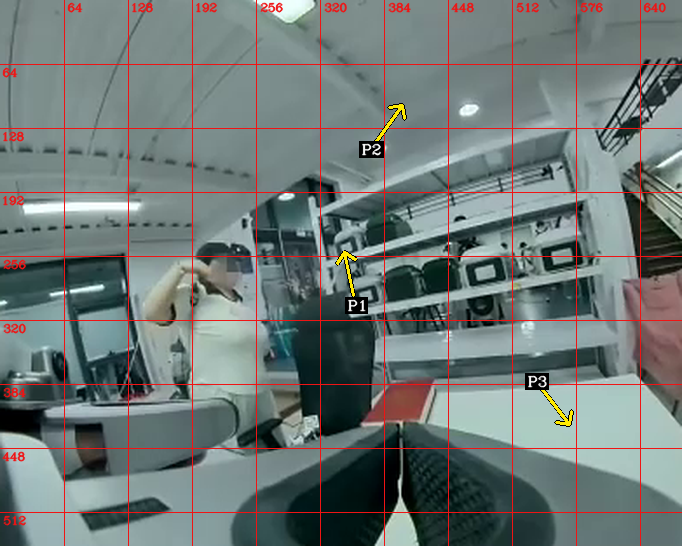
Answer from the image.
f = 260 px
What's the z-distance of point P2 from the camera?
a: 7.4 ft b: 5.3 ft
a
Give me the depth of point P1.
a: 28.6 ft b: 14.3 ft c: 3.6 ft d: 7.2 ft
d
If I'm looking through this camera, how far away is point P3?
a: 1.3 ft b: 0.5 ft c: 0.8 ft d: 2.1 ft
a
